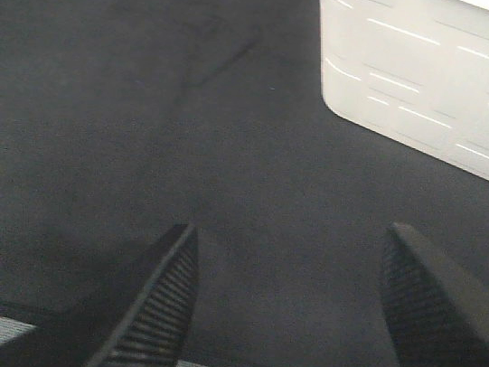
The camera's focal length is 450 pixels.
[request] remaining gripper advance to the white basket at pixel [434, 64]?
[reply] 7.0 inches
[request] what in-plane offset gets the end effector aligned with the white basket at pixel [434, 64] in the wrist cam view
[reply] right 3.7 inches, up 0.6 inches
